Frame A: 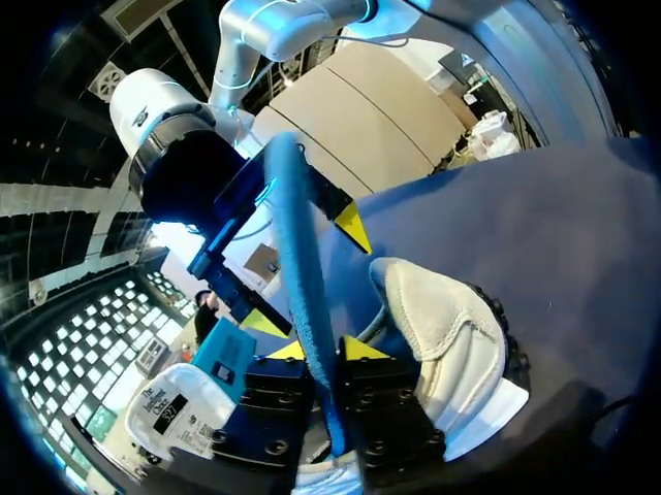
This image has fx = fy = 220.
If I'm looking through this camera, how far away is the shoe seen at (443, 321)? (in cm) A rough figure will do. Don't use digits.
eight centimetres
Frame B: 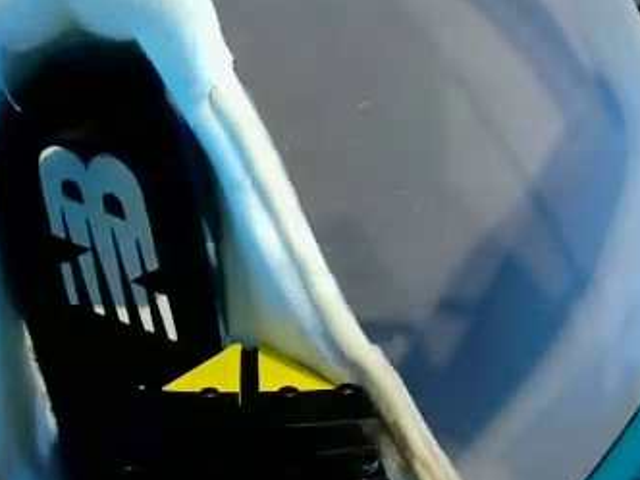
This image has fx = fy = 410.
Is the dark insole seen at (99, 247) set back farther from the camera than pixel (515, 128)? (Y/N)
N
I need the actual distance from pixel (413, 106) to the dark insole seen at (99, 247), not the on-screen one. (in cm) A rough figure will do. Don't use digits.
sixteen centimetres
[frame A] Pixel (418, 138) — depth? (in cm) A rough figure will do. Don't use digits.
two hundred ten centimetres
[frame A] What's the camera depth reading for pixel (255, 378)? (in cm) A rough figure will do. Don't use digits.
seven centimetres
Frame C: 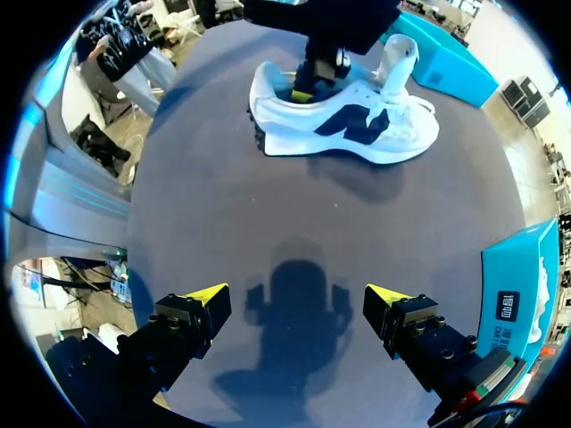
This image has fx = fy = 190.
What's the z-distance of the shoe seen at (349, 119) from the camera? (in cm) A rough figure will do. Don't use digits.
nineteen centimetres
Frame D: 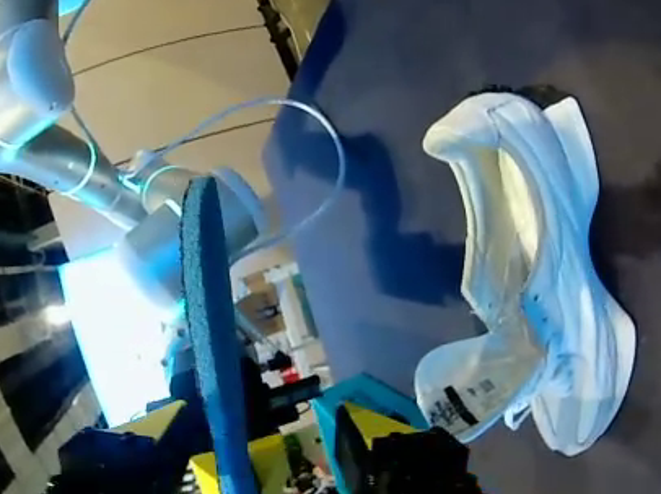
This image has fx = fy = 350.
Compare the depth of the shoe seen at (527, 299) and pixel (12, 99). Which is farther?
pixel (12, 99)
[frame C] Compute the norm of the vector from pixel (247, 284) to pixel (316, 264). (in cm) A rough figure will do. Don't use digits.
nine centimetres
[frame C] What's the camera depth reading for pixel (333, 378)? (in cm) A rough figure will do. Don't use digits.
nineteen centimetres
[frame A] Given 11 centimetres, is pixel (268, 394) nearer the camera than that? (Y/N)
Y
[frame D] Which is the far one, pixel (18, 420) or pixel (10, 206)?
pixel (10, 206)
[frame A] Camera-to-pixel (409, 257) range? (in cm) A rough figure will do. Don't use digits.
thirty centimetres
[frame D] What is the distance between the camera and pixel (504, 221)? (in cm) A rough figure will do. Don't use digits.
twenty-five centimetres
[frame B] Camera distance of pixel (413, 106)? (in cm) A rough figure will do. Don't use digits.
twenty centimetres
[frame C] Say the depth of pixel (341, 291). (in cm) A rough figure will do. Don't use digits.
twenty-two centimetres
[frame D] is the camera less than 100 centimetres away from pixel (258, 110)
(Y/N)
N
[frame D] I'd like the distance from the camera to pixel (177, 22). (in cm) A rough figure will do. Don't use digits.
one hundred ninety-four centimetres
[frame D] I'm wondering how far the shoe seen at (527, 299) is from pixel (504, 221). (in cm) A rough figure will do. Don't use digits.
ten centimetres
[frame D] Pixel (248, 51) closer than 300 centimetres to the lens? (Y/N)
Y
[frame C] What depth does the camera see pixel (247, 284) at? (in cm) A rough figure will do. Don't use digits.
twenty-two centimetres
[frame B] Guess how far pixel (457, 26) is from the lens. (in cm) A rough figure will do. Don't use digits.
twenty-two centimetres
